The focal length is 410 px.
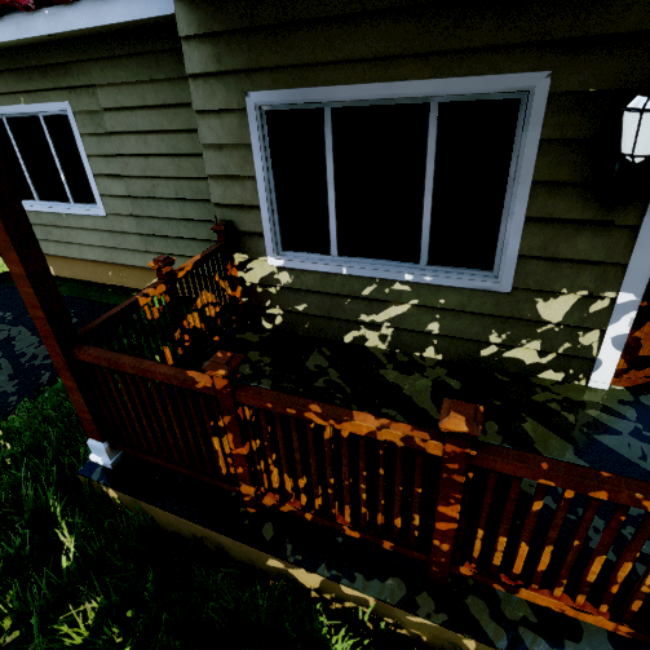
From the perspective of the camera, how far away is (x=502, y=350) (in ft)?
11.0

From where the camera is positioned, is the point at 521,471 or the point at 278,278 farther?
the point at 278,278

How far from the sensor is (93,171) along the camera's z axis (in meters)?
5.10

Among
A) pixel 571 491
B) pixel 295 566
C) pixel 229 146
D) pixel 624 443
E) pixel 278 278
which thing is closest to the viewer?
pixel 571 491

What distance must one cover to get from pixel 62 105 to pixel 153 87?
1444 mm

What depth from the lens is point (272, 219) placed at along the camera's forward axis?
3476 mm

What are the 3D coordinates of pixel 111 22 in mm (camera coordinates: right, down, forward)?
(-1908, -2707, 3500)

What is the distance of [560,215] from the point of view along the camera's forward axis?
2673 mm

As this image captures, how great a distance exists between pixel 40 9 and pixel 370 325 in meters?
4.30

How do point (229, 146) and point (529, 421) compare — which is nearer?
point (529, 421)

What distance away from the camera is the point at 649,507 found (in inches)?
56.2

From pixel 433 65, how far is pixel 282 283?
2.06 metres

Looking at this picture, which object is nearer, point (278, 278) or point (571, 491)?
point (571, 491)

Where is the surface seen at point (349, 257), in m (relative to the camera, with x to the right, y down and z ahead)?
(0.20, -0.57, 3.43)

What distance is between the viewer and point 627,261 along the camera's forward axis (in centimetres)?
268

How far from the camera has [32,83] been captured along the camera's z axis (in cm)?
474

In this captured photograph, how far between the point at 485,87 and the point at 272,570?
305cm

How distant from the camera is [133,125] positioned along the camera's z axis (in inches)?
179

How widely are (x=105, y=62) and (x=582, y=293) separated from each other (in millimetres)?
5081

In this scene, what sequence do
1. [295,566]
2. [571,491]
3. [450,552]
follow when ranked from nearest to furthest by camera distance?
[571,491]
[450,552]
[295,566]

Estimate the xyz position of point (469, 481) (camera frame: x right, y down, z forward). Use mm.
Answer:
(571, 616, 1700)

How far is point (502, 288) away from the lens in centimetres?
306

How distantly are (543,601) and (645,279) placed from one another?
2.00m
